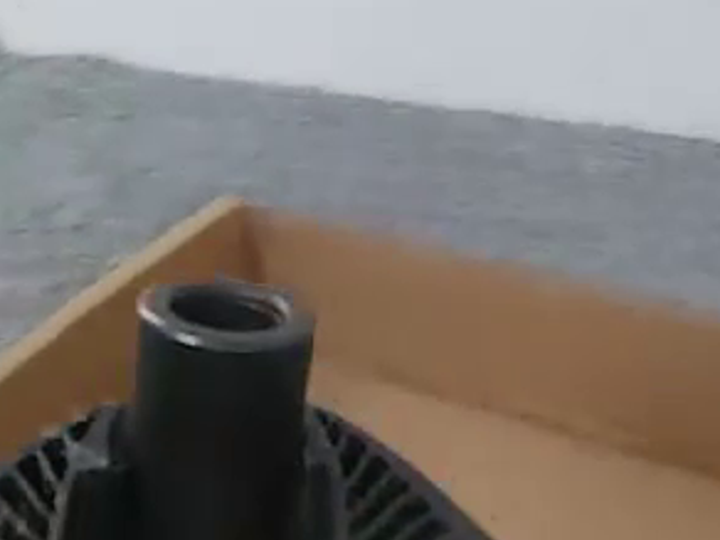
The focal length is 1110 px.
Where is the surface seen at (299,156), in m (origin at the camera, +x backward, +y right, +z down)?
(-0.391, -0.021, -0.040)

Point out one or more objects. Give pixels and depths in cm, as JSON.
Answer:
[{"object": "black sleeve", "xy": [218, 380], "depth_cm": 10.6}]

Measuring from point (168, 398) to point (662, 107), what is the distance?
0.33 m

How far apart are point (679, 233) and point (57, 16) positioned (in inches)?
11.04

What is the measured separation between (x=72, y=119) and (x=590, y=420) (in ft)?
0.81

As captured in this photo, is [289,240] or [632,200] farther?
[632,200]

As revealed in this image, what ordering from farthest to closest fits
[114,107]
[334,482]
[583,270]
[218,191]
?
[114,107] > [218,191] > [583,270] > [334,482]

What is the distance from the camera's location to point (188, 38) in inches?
17.94

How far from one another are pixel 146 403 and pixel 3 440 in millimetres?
112

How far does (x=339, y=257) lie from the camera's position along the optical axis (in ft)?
0.88

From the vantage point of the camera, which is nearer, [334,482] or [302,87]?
[334,482]

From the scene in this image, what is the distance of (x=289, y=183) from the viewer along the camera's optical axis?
1.220ft

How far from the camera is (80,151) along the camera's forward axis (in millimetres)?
395

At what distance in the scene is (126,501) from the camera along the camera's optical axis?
0.375ft

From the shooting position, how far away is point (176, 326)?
4.20 inches

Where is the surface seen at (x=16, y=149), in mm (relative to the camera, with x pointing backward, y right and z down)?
(-397, -126, -44)

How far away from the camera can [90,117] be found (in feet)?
1.38

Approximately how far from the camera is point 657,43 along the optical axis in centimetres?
39.1
